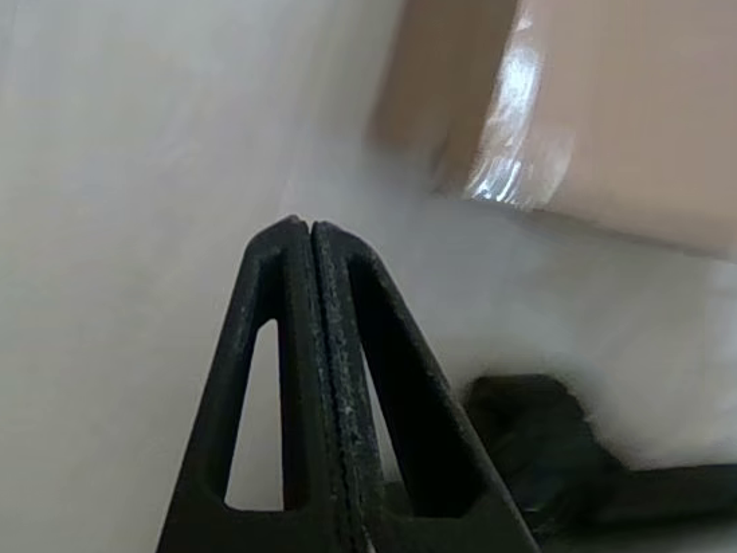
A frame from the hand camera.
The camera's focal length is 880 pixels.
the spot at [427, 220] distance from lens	69cm
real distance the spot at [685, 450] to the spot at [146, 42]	55cm
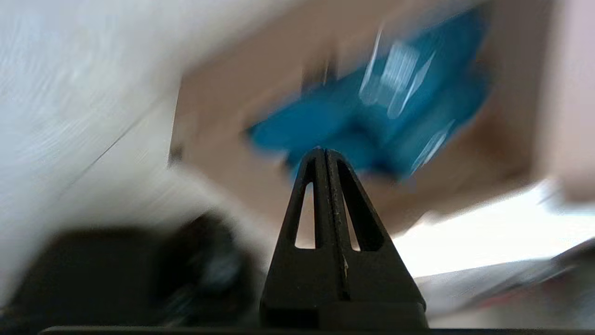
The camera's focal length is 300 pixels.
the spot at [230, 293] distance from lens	52cm
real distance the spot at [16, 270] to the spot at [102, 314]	30cm
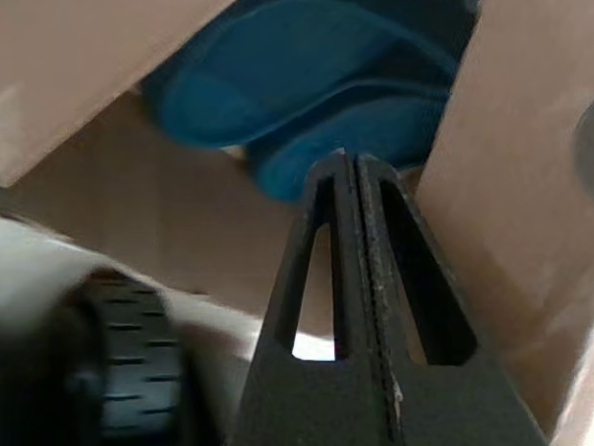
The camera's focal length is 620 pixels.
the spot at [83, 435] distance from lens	46cm
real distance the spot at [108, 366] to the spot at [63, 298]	10cm
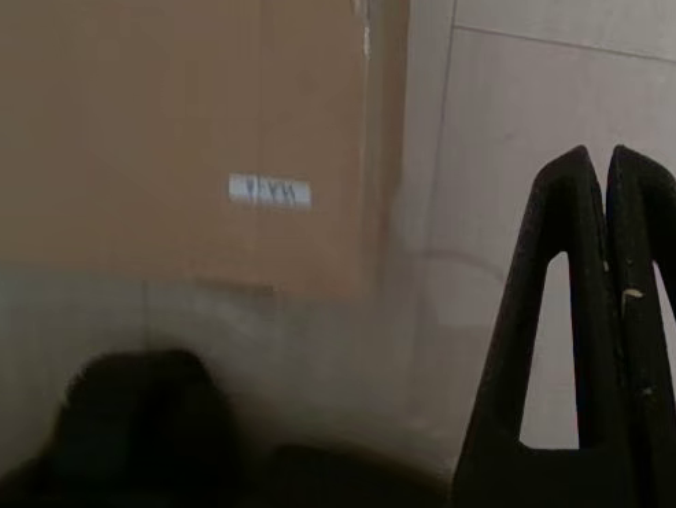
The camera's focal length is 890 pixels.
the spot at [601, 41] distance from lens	51cm
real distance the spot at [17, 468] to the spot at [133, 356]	20cm
